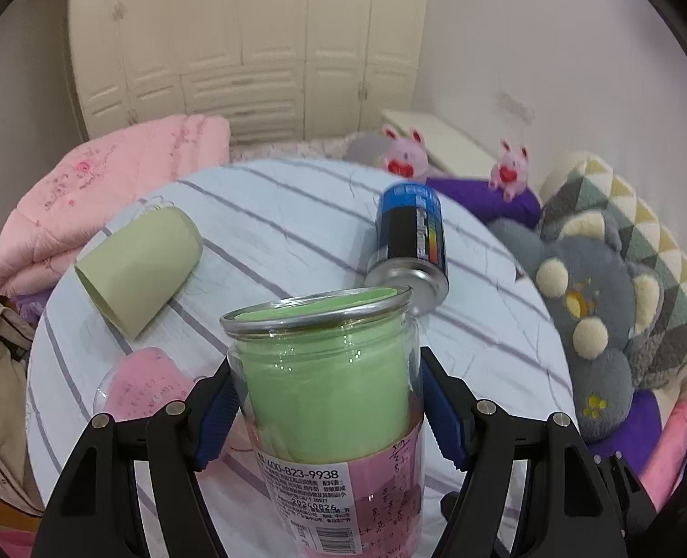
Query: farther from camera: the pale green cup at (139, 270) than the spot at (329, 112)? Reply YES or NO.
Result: NO
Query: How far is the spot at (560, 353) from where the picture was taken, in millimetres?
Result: Maybe 210 mm.
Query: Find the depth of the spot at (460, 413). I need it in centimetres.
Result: Looks like 7.2 cm.
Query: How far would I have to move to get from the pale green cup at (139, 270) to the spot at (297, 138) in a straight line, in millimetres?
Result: My estimate is 1870 mm.
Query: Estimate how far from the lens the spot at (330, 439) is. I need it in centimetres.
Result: It's roughly 7.1 cm from the lens.
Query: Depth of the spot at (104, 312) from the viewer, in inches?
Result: Estimated at 7.2 in.
